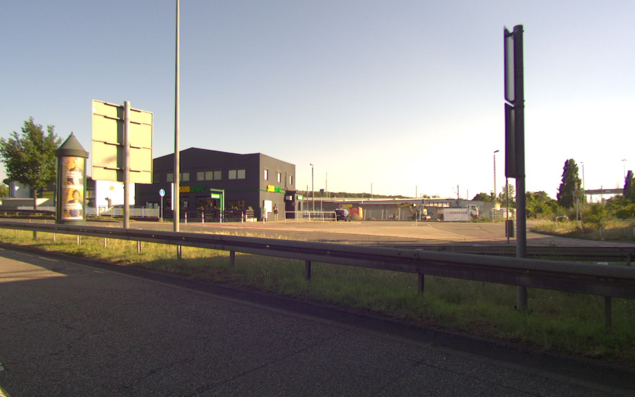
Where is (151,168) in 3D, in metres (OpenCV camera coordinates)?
(-7.21, -1.24, 16.27)

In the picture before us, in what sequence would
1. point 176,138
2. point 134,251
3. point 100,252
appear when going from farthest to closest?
point 176,138
point 100,252
point 134,251

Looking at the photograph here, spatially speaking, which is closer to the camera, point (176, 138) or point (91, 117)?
point (176, 138)

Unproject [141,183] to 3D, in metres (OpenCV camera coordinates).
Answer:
(-7.49, -0.63, 15.88)

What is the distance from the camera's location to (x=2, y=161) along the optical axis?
37.5 meters

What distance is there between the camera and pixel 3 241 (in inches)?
586

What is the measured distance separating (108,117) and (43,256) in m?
5.92

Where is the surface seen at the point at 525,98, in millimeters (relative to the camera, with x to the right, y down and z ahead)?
(2572, -1205, 4915)

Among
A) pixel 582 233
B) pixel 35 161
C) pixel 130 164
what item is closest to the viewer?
pixel 130 164

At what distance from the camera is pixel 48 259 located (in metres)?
10.8

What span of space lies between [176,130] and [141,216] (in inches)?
1009

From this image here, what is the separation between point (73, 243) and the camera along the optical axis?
13.2 m

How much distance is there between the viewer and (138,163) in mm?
15791

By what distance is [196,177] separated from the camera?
4486cm

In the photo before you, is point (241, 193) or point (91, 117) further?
point (241, 193)

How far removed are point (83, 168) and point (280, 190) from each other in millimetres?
26982

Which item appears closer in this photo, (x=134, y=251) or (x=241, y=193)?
(x=134, y=251)

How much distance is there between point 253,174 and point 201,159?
23.6 feet

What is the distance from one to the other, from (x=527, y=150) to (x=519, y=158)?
0.51 ft

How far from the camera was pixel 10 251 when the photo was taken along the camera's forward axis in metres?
12.7

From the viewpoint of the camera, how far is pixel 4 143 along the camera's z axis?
119 feet

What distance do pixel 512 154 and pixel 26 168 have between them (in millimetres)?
46080

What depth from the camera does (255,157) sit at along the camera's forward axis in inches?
1656
